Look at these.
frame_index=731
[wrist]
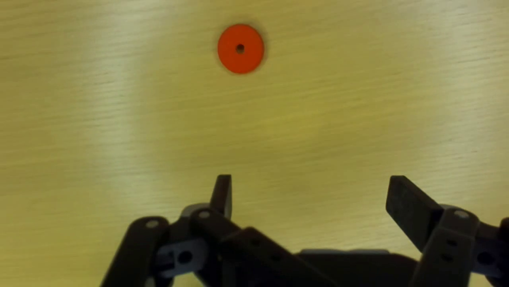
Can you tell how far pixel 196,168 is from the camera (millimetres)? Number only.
275
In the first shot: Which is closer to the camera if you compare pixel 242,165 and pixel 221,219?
pixel 221,219
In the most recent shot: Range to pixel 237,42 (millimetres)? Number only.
229
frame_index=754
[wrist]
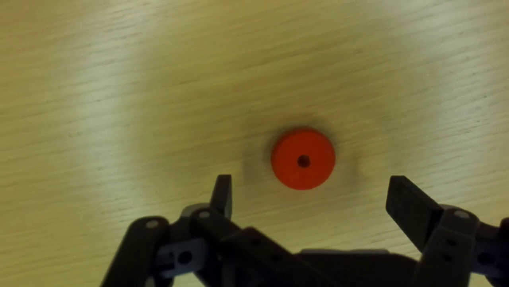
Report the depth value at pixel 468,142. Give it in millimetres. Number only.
175
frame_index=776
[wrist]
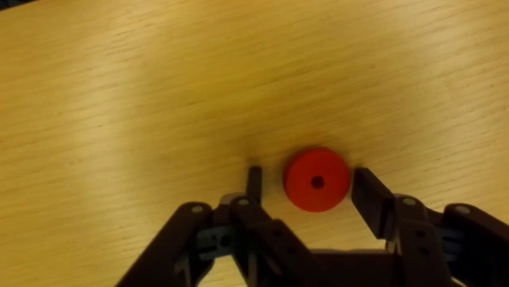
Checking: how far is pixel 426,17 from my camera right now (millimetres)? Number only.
147
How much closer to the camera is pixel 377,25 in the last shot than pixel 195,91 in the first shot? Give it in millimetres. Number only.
104
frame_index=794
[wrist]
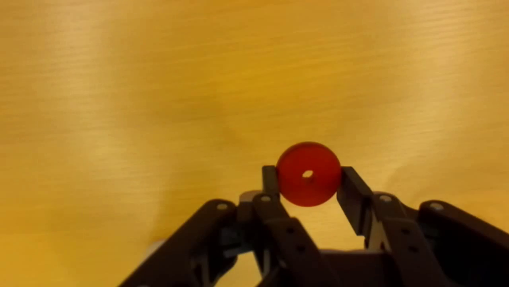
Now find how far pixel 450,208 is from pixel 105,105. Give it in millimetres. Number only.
267
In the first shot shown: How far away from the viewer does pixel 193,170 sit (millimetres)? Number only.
275
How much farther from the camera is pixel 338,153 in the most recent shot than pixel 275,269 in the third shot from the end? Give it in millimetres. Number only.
209
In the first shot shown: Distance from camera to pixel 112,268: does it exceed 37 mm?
Yep.
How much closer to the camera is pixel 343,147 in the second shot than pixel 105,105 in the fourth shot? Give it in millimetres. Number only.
89
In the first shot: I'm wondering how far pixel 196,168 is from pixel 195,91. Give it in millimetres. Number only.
73
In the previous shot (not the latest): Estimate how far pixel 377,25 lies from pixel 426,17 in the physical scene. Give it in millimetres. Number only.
24
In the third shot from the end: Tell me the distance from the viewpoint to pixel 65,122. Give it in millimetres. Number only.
170
